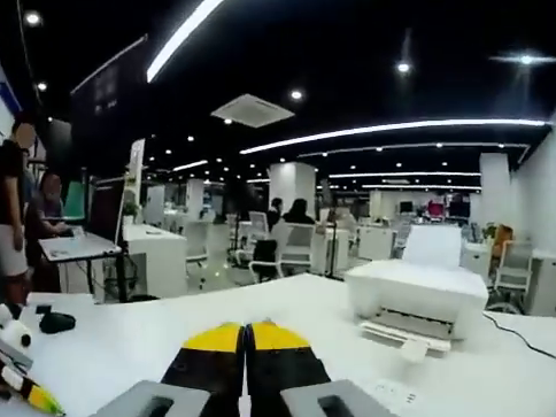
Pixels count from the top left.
For my depth test, please say which of point column 211, row 192 and point column 431, row 120 is the farther object. Reply in plain English.

point column 211, row 192

Work out how far point column 412, row 360 is from point column 450, row 179. Reply in plain English.

It's about 6732 mm.

What's the depth to point column 375, row 294? Reply in plain English.

615 mm or so.

Estimate how far from the lens point column 450, row 179 is. Reply in plain English.

Roughly 5298 mm from the viewpoint.

